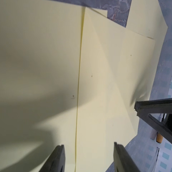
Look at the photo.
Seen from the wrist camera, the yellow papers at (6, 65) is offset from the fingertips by 43mm left.
